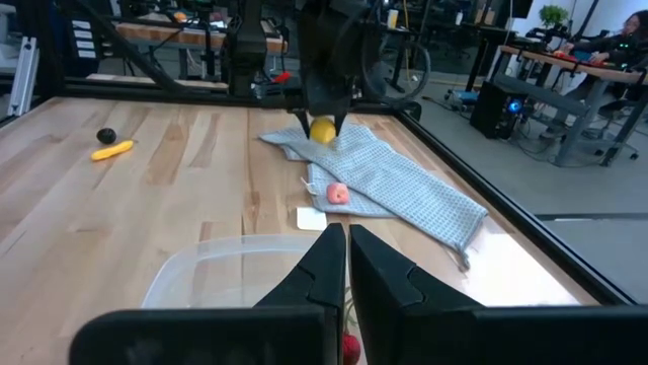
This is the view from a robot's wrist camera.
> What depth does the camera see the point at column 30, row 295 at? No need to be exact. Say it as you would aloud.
one foot
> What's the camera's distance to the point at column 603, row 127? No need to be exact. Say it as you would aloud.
eleven feet
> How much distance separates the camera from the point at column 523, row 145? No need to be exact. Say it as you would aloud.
eleven feet
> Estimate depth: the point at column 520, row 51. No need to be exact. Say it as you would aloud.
eleven feet
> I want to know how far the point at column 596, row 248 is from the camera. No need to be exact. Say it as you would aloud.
seven feet
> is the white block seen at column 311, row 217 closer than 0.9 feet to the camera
no
